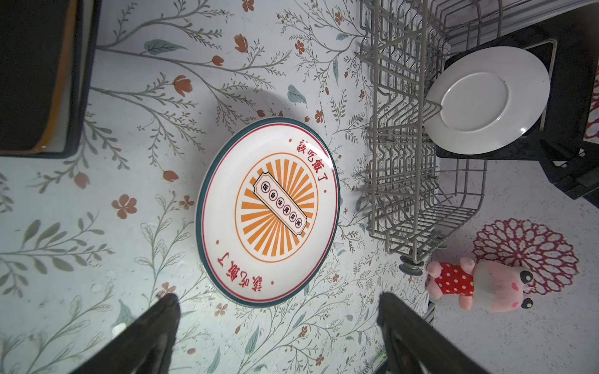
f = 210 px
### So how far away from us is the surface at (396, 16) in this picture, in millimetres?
345 mm or so.

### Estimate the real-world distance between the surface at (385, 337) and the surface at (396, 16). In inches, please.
It comes to 17.2 in.

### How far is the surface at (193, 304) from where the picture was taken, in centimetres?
Estimated at 19.8 cm.

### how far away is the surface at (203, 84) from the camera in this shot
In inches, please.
I'd say 7.3 in.

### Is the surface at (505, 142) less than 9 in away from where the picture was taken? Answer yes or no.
no

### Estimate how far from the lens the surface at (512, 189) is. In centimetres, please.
Somewhere near 50.9 cm.

